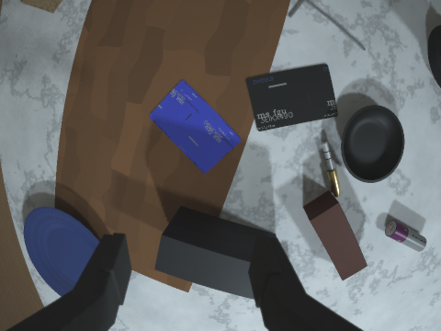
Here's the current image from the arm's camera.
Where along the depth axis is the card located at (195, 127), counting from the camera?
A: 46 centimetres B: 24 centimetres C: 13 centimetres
B

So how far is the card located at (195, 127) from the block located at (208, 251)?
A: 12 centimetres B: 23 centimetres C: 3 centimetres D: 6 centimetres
A

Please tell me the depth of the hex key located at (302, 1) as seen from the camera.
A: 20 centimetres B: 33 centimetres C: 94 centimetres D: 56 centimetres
A

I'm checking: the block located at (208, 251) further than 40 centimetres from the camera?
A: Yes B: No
B

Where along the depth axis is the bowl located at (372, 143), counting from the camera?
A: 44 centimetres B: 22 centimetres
B

